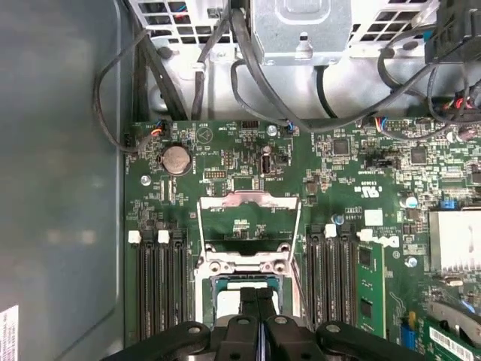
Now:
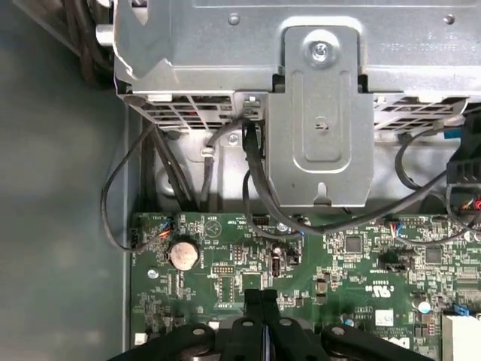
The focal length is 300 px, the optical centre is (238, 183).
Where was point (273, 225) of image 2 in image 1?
[263, 130]
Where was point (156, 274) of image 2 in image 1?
[149, 181]
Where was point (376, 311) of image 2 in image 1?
[366, 211]
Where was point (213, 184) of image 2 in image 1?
[204, 100]
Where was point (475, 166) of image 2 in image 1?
[449, 31]
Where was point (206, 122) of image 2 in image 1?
[196, 28]
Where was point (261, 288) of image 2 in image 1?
[253, 191]
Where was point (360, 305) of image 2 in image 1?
[350, 206]
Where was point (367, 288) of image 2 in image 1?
[355, 189]
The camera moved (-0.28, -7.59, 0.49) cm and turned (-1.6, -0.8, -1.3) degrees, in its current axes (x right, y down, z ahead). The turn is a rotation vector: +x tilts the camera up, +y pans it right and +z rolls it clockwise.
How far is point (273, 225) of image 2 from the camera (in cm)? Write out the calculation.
In image 1: (263, 130)
Lens distortion: small
With the camera's turn undone = (263, 130) rotated by (1.6, 0.8, 1.3) degrees = (269, 122)
Disparity in y = 122 - 225 = -103 px
Pixels from centre = 122 - 183 = -61 px
Depth = (focal length × move down - pixels from centre × move ahead) / disparity = (300 × (-7.59) - (-61) × 0.49) / (-103) = (-2277 - (-29.89)) / (-103) = -2247.11 / (-103) = 21.8 cm
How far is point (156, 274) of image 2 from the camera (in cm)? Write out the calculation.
In image 1: (149, 181)
Lens distortion: small
With the camera's turn undone = (149, 181) rotated by (1.6, 0.8, 1.3) degrees = (154, 171)
Disparity in y = 171 - 274 = -103 px
Pixels from centre = 171 - 183 = -12 px
Depth = (focal length × move down - pixels from centre × move ahead) / disparity = (300 × (-7.59) - (-12) × 0.49) / (-103) = (-2277 - (-5.88)) / (-103) = -2271.12 / (-103) = 22.0 cm
